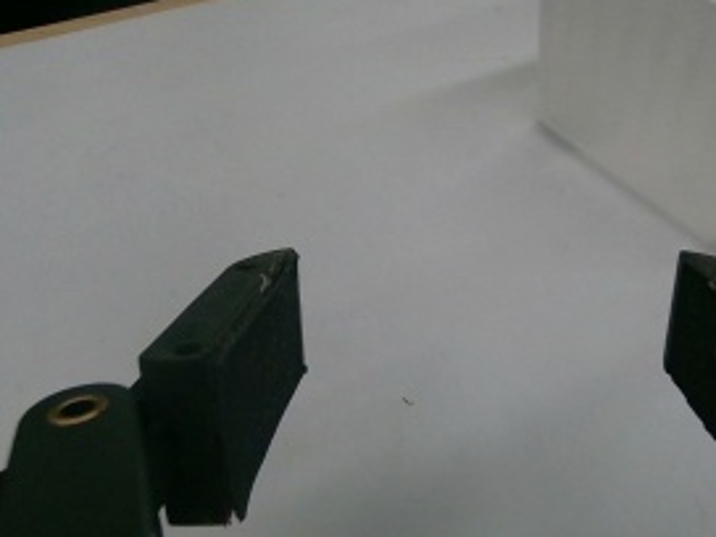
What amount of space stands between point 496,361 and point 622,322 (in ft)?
0.165

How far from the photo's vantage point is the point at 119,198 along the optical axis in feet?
0.920

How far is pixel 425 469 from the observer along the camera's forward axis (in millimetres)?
173

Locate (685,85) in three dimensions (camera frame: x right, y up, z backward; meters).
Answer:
(0.117, 0.066, -0.189)

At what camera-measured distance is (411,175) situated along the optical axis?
10.67 inches

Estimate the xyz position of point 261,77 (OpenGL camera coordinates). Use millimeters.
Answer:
(-56, 114, -347)

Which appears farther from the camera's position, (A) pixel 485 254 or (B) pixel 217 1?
(B) pixel 217 1

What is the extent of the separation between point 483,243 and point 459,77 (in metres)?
0.137

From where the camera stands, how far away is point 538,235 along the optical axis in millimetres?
235

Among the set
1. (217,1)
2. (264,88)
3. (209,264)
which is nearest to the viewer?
(209,264)

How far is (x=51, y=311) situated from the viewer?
0.775 feet

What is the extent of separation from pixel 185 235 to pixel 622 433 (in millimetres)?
191

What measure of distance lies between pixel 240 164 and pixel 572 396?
19.1 centimetres

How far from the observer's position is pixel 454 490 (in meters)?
0.168

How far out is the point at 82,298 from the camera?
240 millimetres

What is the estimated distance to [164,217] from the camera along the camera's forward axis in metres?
0.269

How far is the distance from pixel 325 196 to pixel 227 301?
0.606 ft

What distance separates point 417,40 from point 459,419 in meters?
0.264

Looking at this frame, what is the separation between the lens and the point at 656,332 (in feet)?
0.637

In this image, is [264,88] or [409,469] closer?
[409,469]

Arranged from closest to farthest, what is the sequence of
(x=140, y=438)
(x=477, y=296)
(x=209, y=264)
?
1. (x=140, y=438)
2. (x=477, y=296)
3. (x=209, y=264)

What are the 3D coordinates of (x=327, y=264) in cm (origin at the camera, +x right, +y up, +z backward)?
(-1.2, 0.2, -23.7)

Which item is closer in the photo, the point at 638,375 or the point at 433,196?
the point at 638,375
